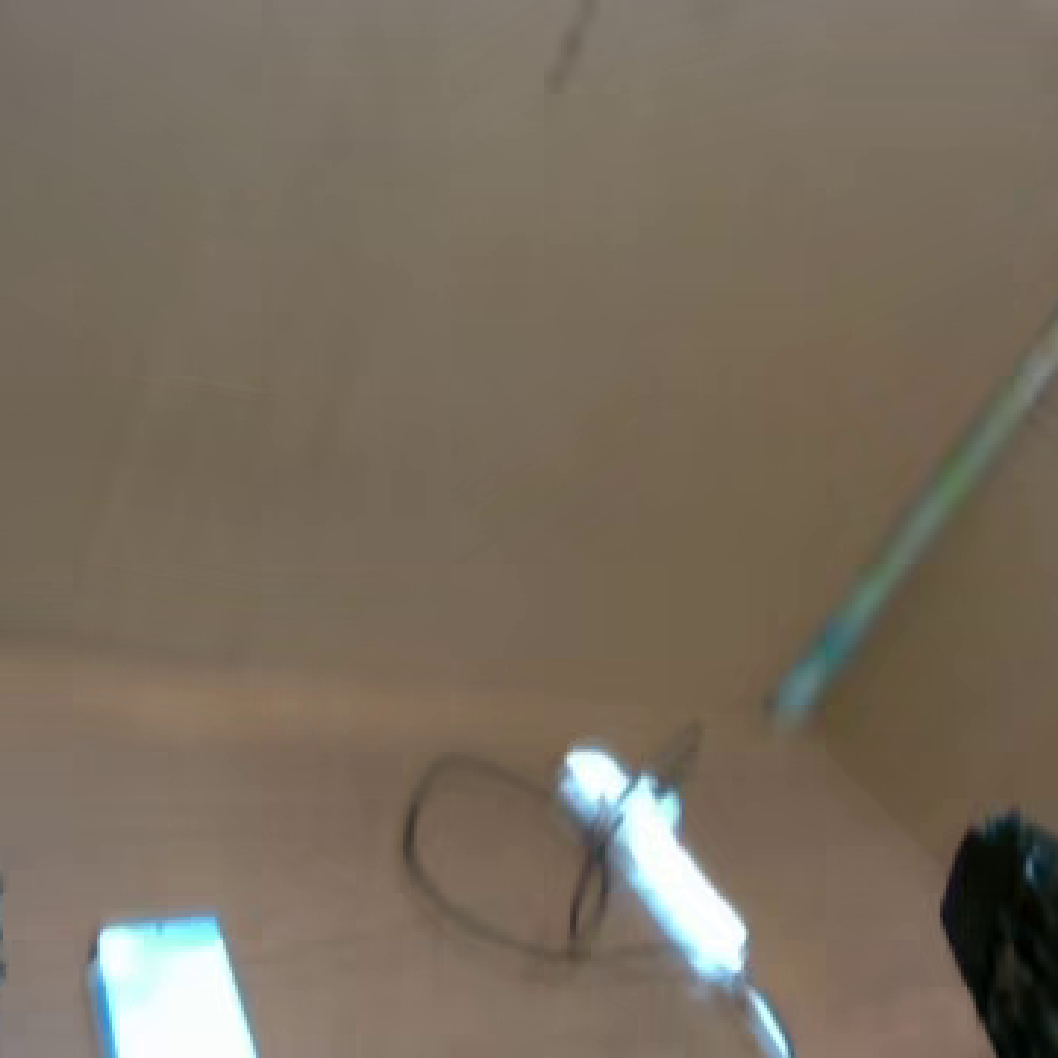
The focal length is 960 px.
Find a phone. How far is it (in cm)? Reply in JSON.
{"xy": [166, 988], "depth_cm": 52.1}
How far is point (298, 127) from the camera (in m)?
0.599
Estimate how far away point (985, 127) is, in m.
0.801
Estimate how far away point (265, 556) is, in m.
0.786
